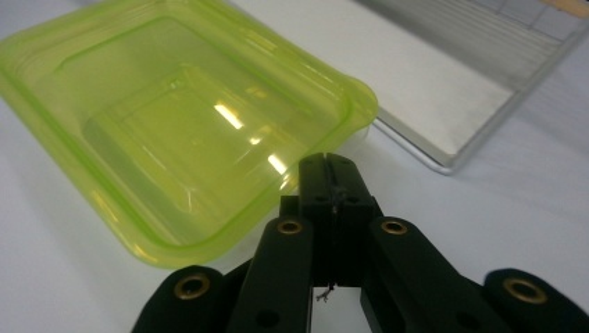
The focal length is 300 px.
(1) I'd like the distance from the camera to the container near (159, 131). Reply in plain English.
Solution: Seen from the camera, the container near (159, 131) lies at a depth of 17.8cm.
(2) please estimate depth for point (45, 260)
Reply in plain English.
Solution: The estimated depth of point (45, 260) from the camera is 13.5cm.
(3) In this picture, how far from the camera is point (538, 63)? Reply in plain English.
Solution: Measured from the camera, point (538, 63) is 21.2cm away.
(4) From the camera, how far is point (307, 171)? Reply in plain English.
Solution: In camera coordinates, point (307, 171) has a depth of 9.7cm.
(5) If I'm looking through this camera, how far away is point (40, 272)? Reply in plain English.
Solution: From where the picture was taken, point (40, 272) is about 13.2cm away.
(6) Which is further off, point (43, 280) or point (53, 46)? Reply in plain English.
Solution: For point (43, 280) versus point (53, 46), the deeper object is point (53, 46).
